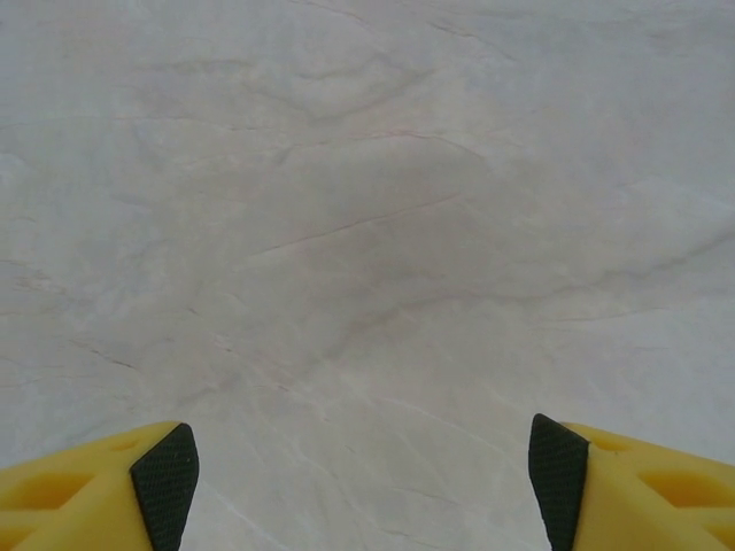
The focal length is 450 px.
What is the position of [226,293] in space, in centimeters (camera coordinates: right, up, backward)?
(-6.4, -0.8, -21.7)

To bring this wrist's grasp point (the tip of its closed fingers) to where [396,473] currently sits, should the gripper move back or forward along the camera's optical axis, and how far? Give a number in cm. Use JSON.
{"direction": "forward", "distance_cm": 9.0}

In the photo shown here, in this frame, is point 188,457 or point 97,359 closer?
point 188,457

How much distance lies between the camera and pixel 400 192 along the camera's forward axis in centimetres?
21.3

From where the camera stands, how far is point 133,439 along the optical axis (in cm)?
8.1

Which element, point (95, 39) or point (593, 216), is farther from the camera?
point (95, 39)

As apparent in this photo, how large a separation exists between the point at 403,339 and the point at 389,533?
77 mm

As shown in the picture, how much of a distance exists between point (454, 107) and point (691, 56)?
107mm

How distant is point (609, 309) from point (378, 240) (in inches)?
3.99

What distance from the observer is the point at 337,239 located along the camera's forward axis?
8.38 inches

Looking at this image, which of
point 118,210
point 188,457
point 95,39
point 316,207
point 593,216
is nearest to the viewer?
point 188,457

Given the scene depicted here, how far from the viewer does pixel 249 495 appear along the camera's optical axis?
0.192m

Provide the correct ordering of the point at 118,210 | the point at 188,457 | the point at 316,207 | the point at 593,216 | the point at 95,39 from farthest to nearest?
the point at 95,39
the point at 118,210
the point at 316,207
the point at 593,216
the point at 188,457

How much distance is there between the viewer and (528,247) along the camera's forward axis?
195mm

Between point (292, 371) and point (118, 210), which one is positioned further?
point (118, 210)

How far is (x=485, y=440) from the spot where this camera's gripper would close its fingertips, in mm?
104

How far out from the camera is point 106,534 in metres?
0.063

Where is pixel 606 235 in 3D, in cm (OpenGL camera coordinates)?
(10.4, 1.7, -19.0)

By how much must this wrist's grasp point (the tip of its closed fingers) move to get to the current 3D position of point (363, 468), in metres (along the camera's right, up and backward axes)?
(0.000, -0.044, -0.093)

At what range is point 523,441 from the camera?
177mm

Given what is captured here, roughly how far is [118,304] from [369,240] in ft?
0.430

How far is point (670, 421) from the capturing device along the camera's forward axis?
16.9 centimetres

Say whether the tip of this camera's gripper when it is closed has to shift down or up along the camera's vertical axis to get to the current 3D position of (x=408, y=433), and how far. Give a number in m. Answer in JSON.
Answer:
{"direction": "down", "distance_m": 0.029}

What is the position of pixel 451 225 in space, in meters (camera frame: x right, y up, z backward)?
(0.041, 0.023, -0.204)

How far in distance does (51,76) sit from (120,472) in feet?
0.984

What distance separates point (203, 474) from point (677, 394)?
19.7cm

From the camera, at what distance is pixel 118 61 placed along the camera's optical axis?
0.878ft
